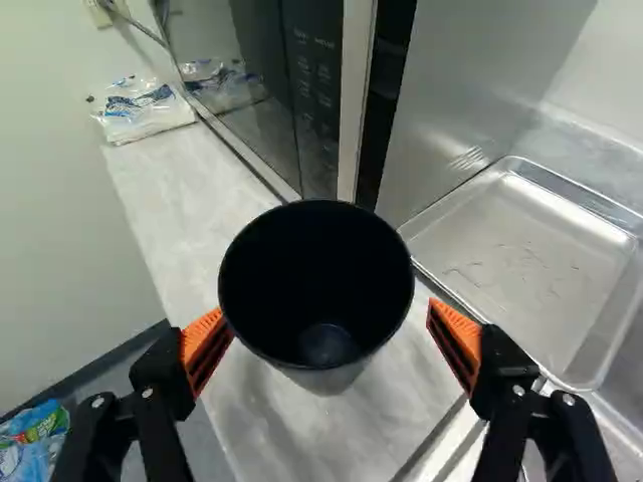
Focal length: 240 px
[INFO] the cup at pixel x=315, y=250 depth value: 16.5cm
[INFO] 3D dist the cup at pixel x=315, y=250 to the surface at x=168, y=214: 31.5cm
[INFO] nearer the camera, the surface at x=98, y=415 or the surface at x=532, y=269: the surface at x=98, y=415
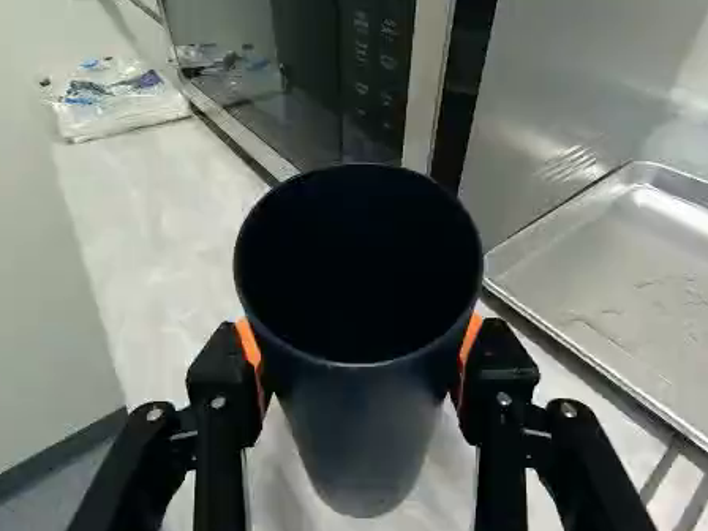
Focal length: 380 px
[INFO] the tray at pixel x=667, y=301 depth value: 31.6cm
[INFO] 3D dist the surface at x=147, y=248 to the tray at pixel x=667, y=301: 47.3cm
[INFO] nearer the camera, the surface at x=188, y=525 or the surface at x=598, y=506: the surface at x=598, y=506
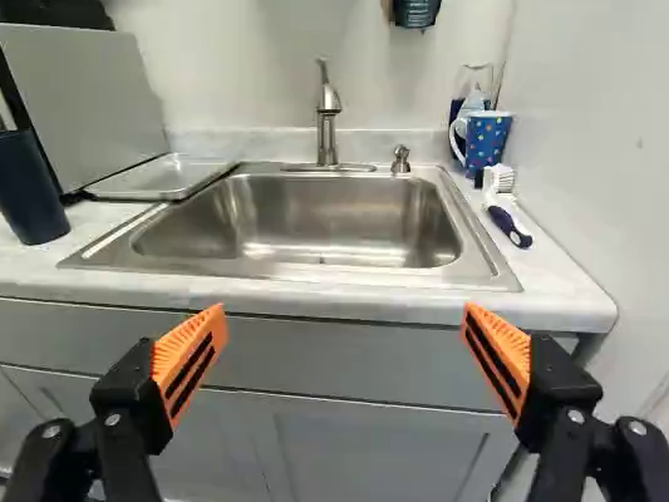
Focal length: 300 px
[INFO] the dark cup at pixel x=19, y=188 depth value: 44.4cm
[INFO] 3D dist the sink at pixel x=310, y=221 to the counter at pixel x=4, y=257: 57.6cm
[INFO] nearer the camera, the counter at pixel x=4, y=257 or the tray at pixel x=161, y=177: the counter
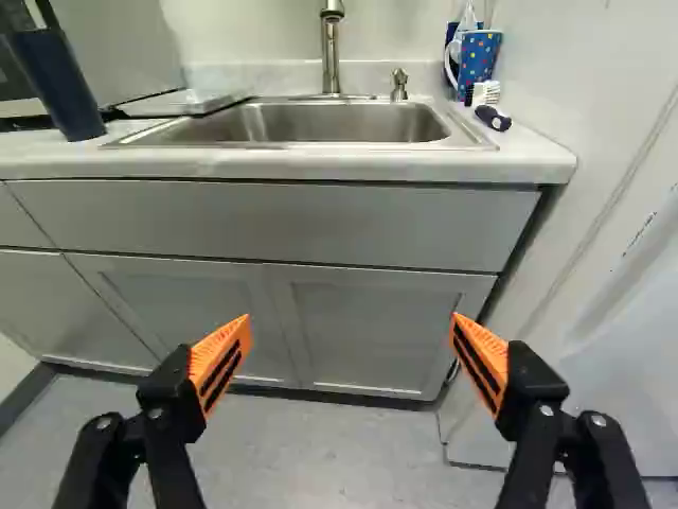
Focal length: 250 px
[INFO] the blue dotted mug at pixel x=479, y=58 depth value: 58.9cm
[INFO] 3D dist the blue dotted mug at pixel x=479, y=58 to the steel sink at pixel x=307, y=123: 46.6cm
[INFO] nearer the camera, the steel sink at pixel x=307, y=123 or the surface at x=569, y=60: the surface at x=569, y=60
